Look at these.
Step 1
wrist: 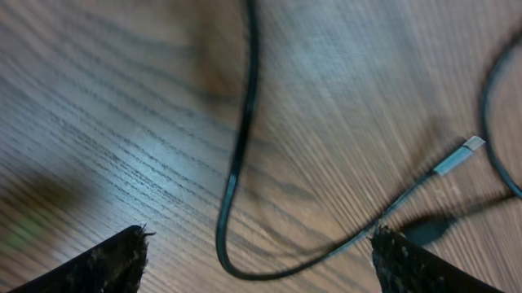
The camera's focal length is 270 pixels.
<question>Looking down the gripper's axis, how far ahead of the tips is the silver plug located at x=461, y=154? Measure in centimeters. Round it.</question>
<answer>8 centimeters.</answer>
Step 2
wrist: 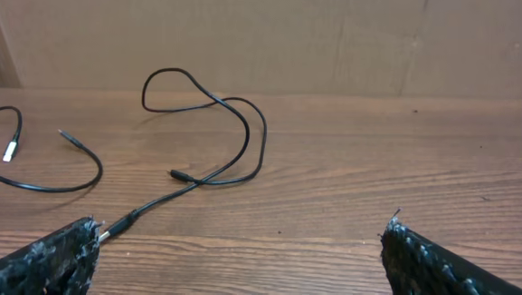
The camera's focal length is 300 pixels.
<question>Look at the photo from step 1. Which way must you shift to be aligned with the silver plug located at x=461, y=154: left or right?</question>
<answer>Right.</answer>
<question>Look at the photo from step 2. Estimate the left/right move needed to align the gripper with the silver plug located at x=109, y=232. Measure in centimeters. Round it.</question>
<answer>Left: 14 centimeters.</answer>
